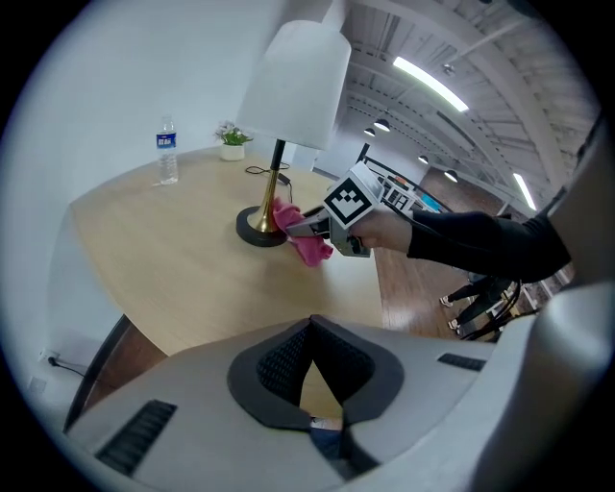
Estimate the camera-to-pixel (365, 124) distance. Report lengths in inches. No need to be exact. 174 inches.
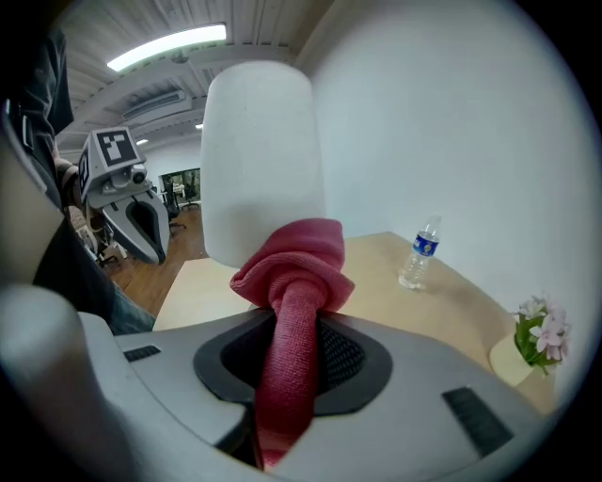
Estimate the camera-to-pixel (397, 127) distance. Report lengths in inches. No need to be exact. 22 inches.
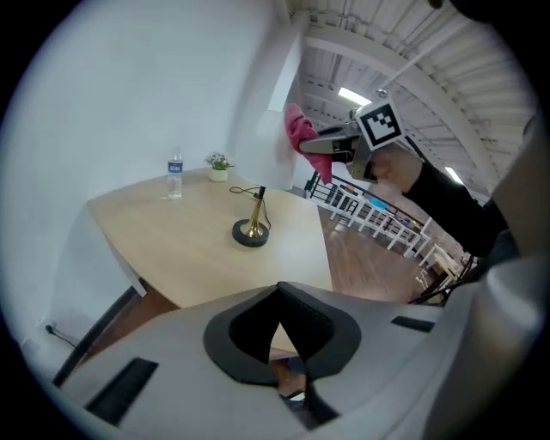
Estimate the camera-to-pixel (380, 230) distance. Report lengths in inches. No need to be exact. 130 inches.
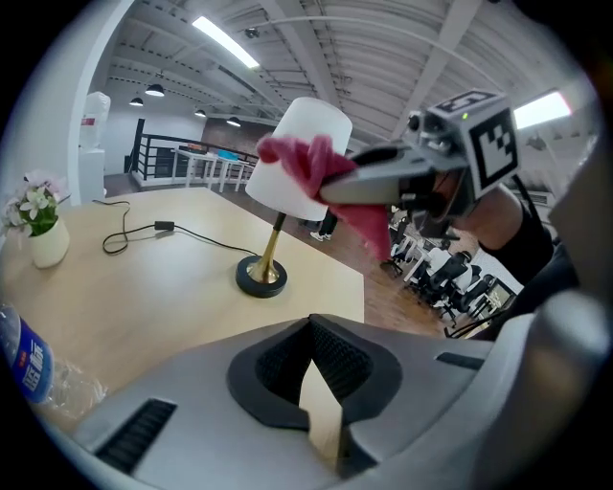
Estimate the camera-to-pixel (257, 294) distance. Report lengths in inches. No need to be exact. 12 inches.
